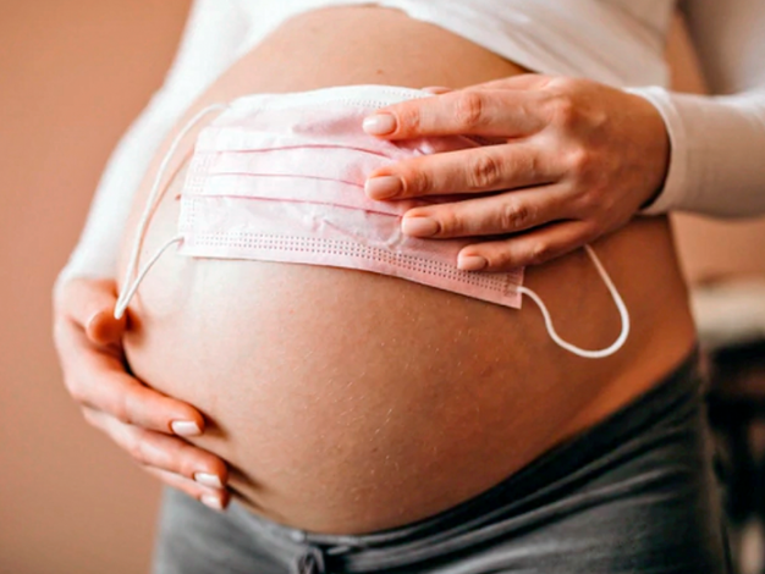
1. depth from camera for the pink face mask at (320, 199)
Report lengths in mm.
485
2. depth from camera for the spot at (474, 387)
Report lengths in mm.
496
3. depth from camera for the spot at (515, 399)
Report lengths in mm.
505
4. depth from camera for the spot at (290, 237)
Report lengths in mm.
489
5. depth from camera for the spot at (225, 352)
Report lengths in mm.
499
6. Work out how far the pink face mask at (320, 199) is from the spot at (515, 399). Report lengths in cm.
14
